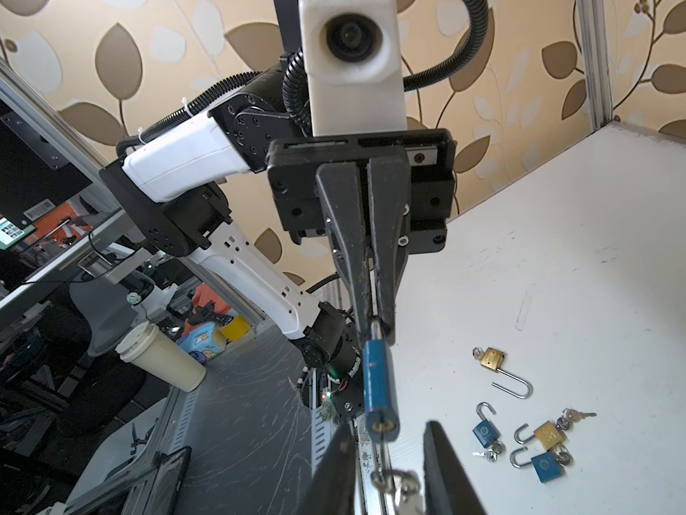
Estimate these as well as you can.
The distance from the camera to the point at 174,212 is 42.6 centimeters.
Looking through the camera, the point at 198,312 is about 105.3 centimeters away.
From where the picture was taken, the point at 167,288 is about 147.2 centimeters away.
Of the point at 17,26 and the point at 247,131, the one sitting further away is the point at 17,26.
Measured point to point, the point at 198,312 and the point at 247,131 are 89.3 centimeters apart.
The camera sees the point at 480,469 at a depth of 38.3 centimeters.
